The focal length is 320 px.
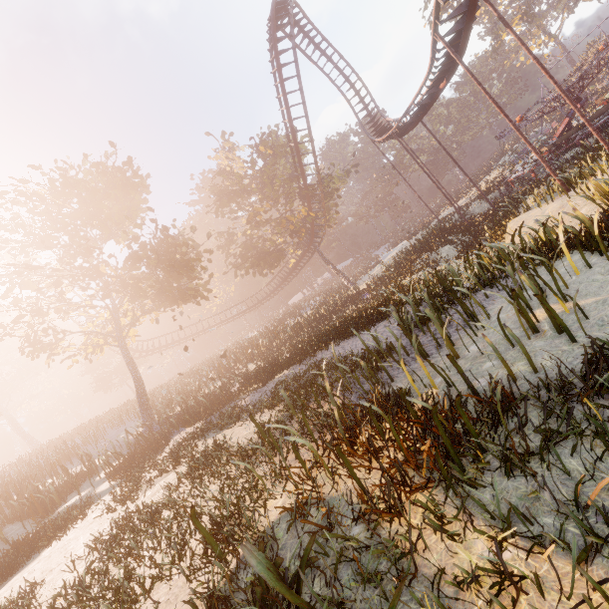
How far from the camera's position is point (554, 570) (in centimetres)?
201

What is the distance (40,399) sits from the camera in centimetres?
7863

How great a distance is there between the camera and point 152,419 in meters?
16.6

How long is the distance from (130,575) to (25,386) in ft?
215

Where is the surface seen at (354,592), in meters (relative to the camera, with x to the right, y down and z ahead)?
(0.43, 2.49, 2.77)

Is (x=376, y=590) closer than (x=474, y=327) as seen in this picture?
Yes

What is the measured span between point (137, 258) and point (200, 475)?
11954 mm

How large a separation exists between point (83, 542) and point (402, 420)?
8.01 meters

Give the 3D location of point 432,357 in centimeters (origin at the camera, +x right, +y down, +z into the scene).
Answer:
(256, 106, 643)

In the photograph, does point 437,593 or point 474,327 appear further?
point 474,327

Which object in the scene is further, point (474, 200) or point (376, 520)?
point (474, 200)

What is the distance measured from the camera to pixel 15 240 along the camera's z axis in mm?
14959

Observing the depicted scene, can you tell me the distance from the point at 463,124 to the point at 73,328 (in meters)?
97.2

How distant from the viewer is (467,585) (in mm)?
2179

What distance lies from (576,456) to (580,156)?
2178 cm

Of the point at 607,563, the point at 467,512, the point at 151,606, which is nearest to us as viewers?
the point at 607,563

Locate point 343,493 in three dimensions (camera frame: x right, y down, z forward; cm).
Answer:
(46, 228, 385)

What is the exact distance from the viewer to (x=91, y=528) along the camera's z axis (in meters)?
8.62

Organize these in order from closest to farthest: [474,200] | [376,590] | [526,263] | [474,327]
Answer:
1. [376,590]
2. [474,327]
3. [526,263]
4. [474,200]

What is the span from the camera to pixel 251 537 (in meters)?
4.05

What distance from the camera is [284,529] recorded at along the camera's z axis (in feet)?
13.6

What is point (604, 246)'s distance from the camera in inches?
235

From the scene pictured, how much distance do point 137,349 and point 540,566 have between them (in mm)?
41258
